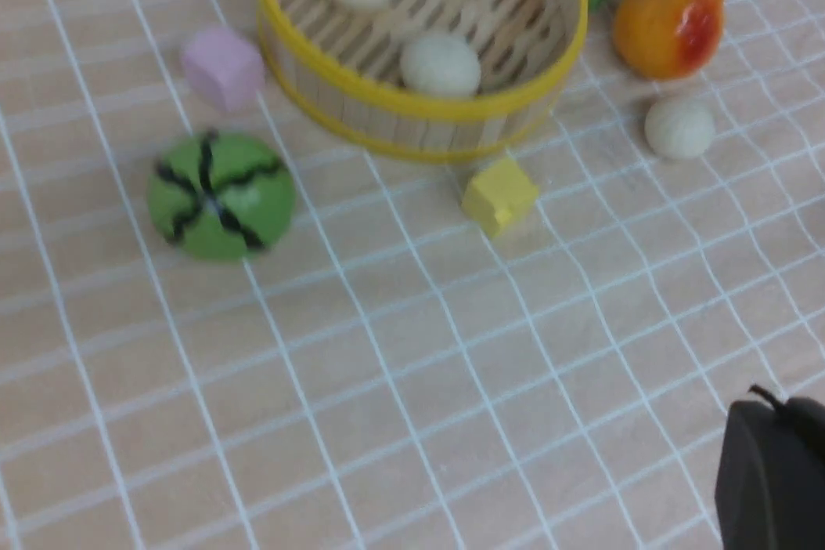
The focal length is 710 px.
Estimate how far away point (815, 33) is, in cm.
65.3
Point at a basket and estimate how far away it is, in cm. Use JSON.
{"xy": [370, 116], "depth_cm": 43.1}
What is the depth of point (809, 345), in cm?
51.0
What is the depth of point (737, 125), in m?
0.58
